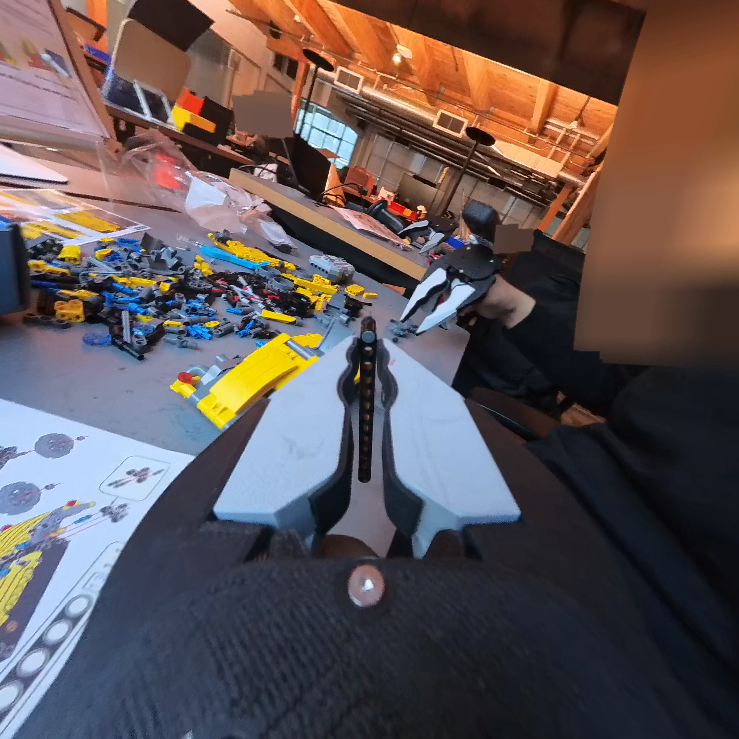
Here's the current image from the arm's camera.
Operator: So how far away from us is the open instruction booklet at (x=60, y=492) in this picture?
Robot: The camera is 13.7 centimeters from the open instruction booklet at (x=60, y=492).
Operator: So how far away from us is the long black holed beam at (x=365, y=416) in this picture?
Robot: The camera is 14.6 centimeters from the long black holed beam at (x=365, y=416).
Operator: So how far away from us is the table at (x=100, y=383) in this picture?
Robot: The camera is 19.5 centimeters from the table at (x=100, y=383).
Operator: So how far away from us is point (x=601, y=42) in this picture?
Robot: The camera is 294.8 centimeters from point (x=601, y=42).
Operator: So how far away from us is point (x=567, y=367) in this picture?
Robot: The camera is 48.0 centimeters from point (x=567, y=367).
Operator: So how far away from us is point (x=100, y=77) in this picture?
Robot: The camera is 318.7 centimeters from point (x=100, y=77).
